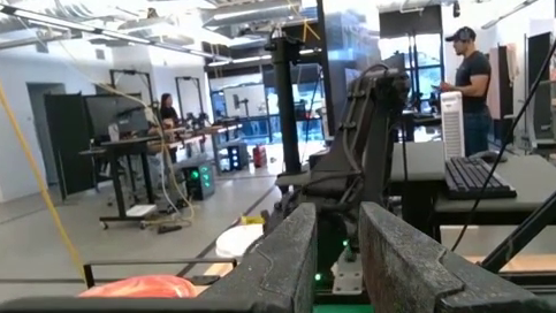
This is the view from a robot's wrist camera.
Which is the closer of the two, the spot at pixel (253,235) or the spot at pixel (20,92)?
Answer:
the spot at pixel (253,235)
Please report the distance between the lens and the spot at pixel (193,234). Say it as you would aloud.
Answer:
three hundred fifty-two centimetres
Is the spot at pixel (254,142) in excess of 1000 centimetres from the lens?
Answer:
no
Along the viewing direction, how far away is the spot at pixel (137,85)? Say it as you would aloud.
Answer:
five hundred twenty-one centimetres
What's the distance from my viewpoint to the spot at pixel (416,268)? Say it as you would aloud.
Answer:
seven centimetres
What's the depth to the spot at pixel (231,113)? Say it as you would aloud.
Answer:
five hundred fifty-one centimetres
